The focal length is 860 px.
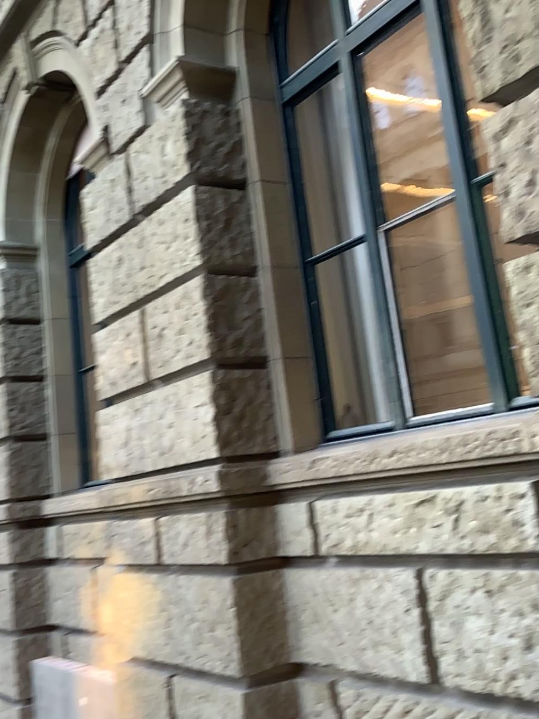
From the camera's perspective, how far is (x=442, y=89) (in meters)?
3.77

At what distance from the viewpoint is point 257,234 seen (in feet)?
15.4

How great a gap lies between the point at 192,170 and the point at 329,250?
0.87 m

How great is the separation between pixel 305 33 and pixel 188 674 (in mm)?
3587

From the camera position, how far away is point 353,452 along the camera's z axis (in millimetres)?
3829

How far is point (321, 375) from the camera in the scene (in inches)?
183

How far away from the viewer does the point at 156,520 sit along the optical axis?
4.75 m

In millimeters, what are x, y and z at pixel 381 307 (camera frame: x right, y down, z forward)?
(552, -258, 4213)

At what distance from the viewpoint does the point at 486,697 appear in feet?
10.8

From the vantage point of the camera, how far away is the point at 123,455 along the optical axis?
4.99 m

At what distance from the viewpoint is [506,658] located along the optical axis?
3172 millimetres

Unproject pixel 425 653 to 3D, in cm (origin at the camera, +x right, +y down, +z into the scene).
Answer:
(63, 118, 358)

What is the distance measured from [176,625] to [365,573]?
1.28 m

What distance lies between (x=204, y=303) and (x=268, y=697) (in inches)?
76.1

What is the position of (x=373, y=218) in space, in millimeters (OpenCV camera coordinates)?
(522, -705, 4249)

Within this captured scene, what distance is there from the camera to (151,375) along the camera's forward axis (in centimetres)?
478
